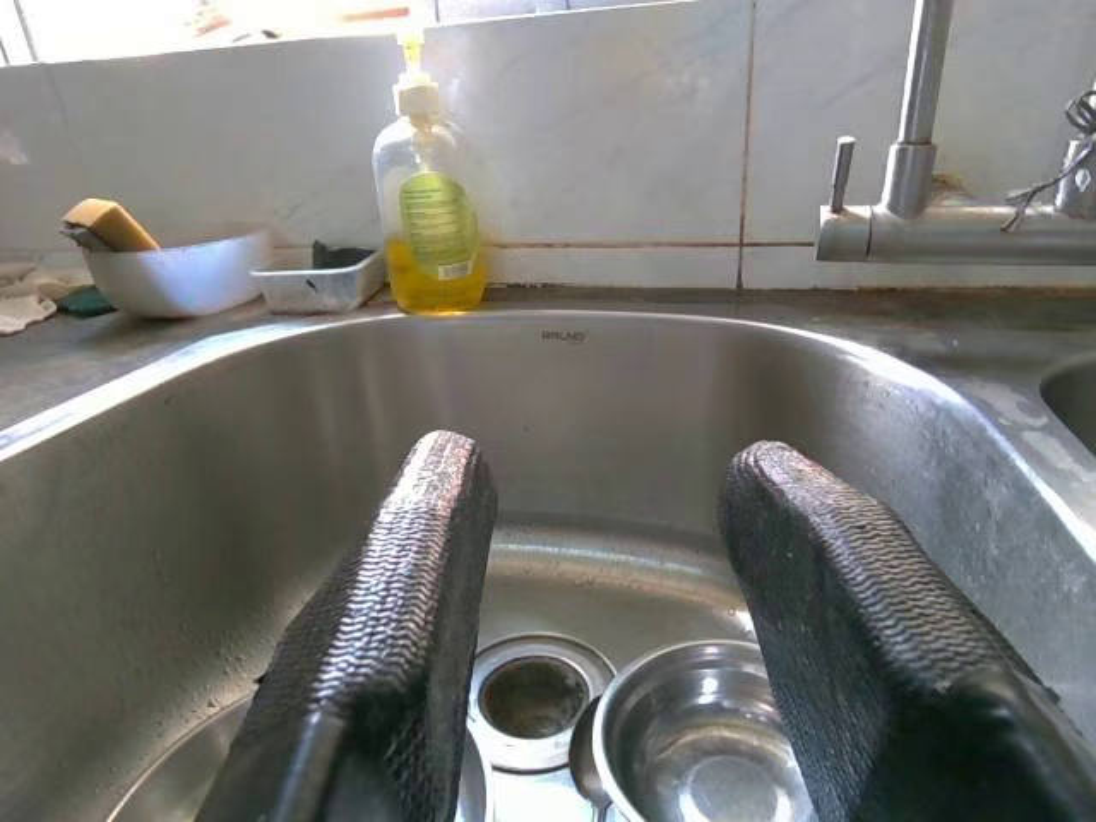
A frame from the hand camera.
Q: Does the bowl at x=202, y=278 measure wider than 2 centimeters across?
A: yes
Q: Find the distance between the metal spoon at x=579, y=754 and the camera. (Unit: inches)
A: Roughly 15.0 inches from the viewpoint.
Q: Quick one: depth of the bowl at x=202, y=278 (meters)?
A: Its depth is about 0.499 meters.
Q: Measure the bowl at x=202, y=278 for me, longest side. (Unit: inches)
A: I'd put the bowl at x=202, y=278 at 4.5 inches.
